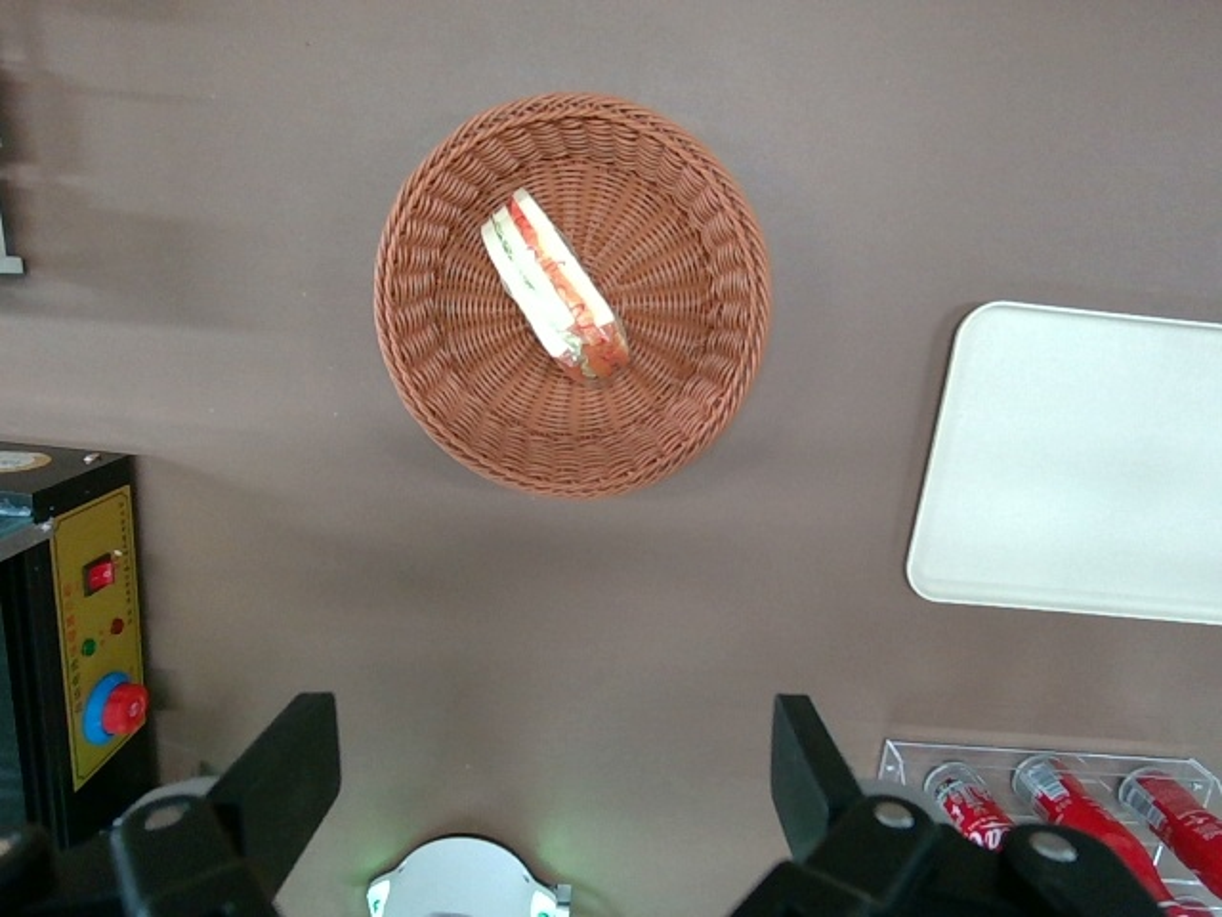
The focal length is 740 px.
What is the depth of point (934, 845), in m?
0.099
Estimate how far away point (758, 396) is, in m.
0.625
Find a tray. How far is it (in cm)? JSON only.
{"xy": [1081, 461], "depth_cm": 64.0}
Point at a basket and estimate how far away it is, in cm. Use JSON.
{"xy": [442, 383], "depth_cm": 59.0}
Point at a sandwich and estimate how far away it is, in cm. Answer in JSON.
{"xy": [552, 287], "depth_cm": 50.2}
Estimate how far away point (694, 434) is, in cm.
58.0
